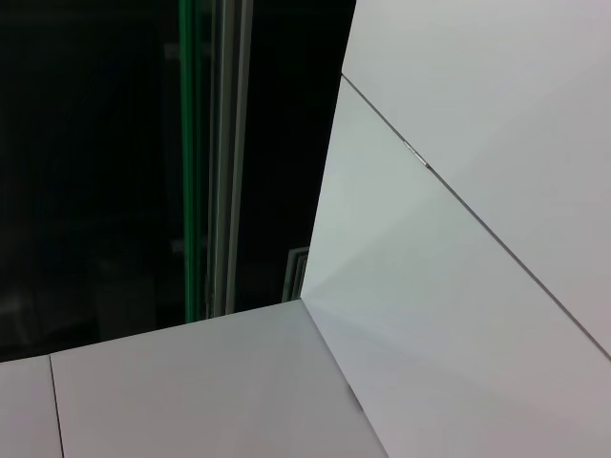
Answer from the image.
the surface at (377,130) range from camera ... 26 inches
the surface at (481,271) range from camera ... 20 inches
the dark glazed partition at (206,153) range from camera ... 58 inches
the surface at (513,338) range from camera ... 19 inches
the surface at (583,256) range from camera ... 16 inches
the surface at (290,210) range from camera ... 69 inches
